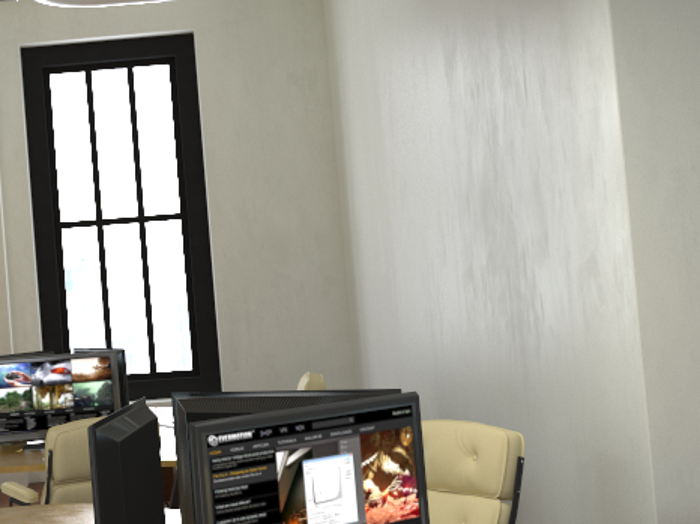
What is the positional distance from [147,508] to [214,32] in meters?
8.59

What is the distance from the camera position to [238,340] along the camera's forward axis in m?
12.0

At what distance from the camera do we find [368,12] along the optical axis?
10.0 m

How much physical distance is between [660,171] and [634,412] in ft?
2.98

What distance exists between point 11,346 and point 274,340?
2.34 metres

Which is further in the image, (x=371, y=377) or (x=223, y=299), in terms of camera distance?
(x=223, y=299)

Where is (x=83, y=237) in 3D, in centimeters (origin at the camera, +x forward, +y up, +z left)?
(1916, 35, 385)

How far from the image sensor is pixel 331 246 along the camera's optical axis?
12.1 metres

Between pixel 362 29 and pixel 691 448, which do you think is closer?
pixel 691 448

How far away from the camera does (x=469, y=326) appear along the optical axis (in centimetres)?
781

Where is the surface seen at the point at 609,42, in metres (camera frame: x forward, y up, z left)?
(5.32, 0.82, -0.94)

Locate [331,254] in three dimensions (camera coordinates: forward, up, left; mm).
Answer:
(12100, 67, 181)

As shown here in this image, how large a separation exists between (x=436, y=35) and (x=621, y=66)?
282cm

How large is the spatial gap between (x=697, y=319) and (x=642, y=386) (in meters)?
0.32

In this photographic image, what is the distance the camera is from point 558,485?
6.42m

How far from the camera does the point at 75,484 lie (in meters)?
6.46

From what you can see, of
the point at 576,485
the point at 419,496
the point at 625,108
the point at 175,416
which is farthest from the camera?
the point at 576,485

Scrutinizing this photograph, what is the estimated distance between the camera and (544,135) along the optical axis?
20.3 feet

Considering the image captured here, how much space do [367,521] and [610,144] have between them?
7.33ft

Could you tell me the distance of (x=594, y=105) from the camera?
218 inches

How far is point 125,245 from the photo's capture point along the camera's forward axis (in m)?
19.4

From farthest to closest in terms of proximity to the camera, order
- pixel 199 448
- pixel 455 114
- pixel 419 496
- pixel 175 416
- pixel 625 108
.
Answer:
pixel 455 114, pixel 625 108, pixel 175 416, pixel 419 496, pixel 199 448

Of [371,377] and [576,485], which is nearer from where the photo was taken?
[576,485]
